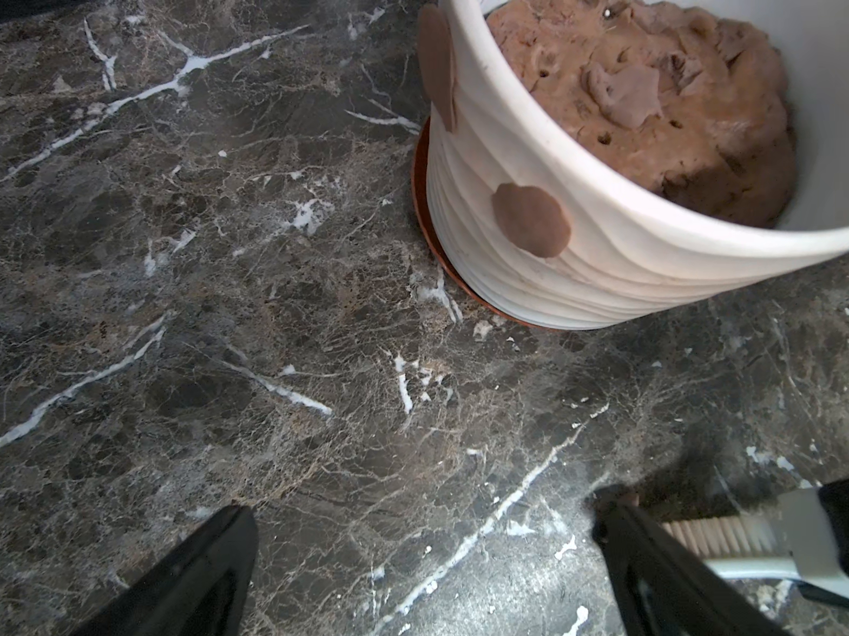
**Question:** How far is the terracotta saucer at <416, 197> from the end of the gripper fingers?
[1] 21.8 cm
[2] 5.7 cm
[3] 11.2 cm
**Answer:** 1

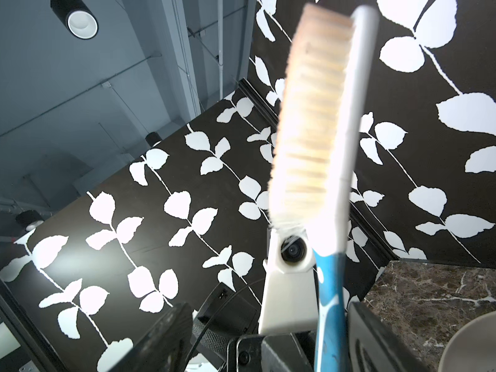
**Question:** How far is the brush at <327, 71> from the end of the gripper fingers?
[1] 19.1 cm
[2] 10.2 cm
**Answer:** 2

